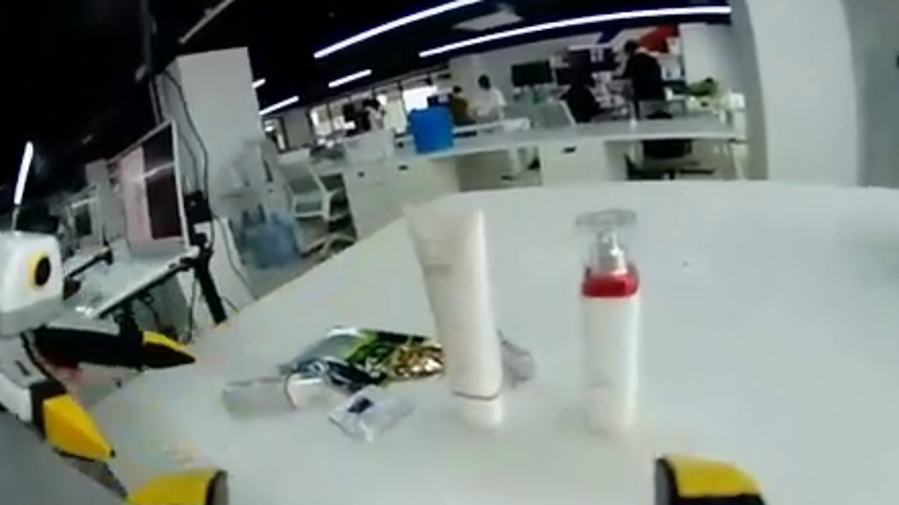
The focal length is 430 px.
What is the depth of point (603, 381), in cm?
27.8
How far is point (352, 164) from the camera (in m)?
3.205
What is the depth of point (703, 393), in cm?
30.3
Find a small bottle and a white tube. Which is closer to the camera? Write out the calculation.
Small bottle: pixel (609, 287), depth ≈ 25.3 cm
White tube: pixel (450, 250), depth ≈ 29.0 cm
Comparison: 25.3 < 29.0
Answer: small bottle
